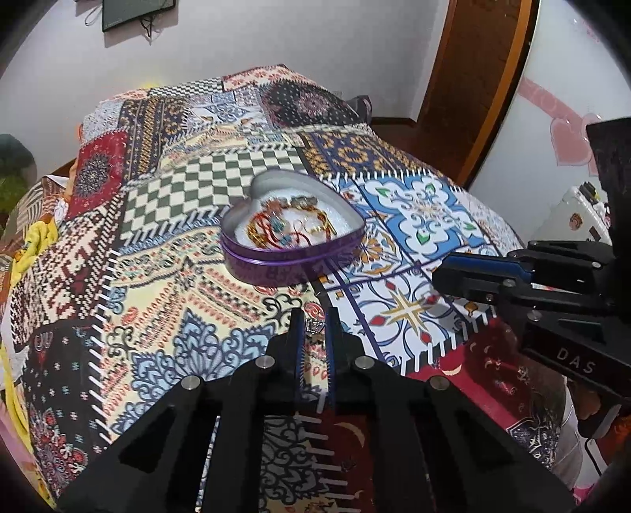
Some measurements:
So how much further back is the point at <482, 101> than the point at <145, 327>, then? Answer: 103.0 cm.
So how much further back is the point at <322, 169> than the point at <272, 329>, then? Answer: 12.7 cm.
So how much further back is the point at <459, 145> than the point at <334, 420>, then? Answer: 140.6 cm.
